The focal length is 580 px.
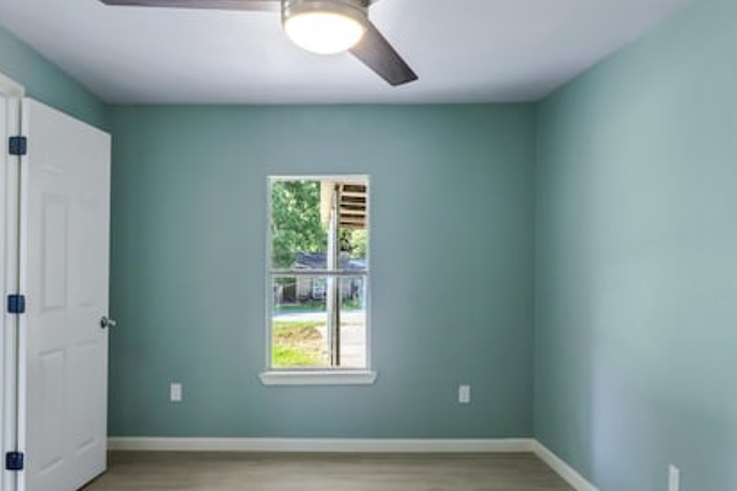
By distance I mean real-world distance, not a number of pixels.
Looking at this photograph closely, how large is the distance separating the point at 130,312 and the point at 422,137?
7.77ft

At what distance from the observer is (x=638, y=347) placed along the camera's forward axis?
2821 millimetres

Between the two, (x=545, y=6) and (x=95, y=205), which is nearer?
(x=545, y=6)

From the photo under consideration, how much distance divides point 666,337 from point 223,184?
2872 millimetres

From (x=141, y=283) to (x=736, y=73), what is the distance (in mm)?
3523

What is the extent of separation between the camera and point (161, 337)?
13.0 feet

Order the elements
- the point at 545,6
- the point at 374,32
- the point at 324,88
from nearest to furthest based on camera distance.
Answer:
the point at 374,32, the point at 545,6, the point at 324,88

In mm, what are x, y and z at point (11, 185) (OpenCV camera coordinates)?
(-1714, -282, 2759)

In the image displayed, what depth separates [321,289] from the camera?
414 cm

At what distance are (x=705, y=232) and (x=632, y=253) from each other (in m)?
0.55

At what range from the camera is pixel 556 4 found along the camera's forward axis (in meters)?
2.55

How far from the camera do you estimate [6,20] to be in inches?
104

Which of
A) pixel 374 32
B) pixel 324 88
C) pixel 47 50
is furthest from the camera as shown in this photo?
pixel 324 88

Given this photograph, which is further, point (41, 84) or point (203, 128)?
point (203, 128)

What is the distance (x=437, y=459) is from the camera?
3.84 meters

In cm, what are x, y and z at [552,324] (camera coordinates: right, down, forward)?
(120, 53, 383)

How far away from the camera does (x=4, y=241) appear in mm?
2730

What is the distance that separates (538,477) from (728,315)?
5.88 feet

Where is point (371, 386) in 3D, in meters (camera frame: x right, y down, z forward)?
(0.02, 1.00, 4.03)

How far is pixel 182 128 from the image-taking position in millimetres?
4059

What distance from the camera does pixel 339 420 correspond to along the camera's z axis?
13.1 ft

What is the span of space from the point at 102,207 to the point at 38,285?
762 millimetres
